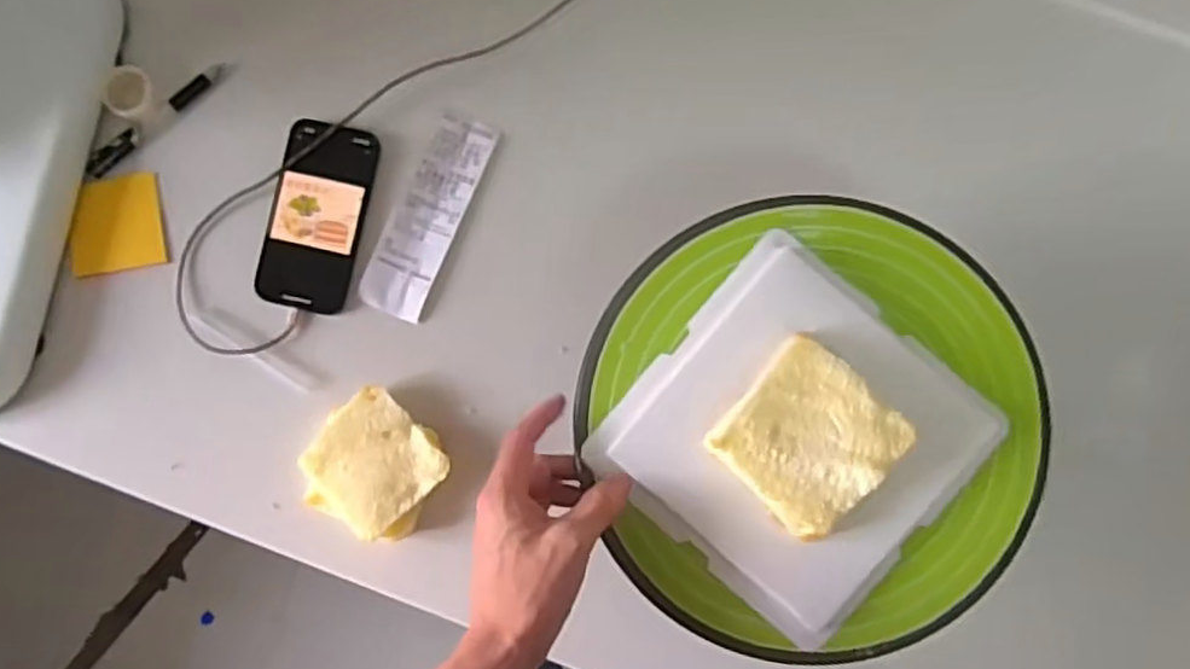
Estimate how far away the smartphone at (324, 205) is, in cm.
65.3
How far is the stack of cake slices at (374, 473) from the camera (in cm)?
63.8
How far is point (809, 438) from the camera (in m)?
0.47
